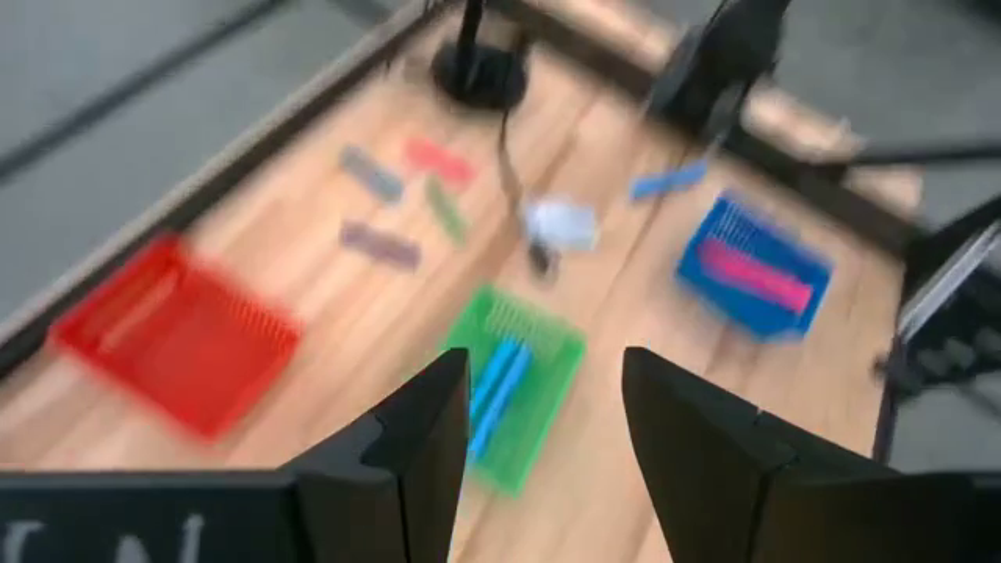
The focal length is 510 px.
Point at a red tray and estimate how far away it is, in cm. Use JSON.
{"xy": [172, 333], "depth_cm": 44.8}
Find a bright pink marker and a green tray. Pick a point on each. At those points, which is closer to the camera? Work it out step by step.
Bright pink marker: pixel (426, 155), depth: about 59.7 cm
Green tray: pixel (495, 318), depth: about 49.7 cm
Depths: 49.7 < 59.7
Closer: green tray
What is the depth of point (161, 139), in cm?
149.5
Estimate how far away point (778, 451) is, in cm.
6.3
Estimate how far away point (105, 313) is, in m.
0.415
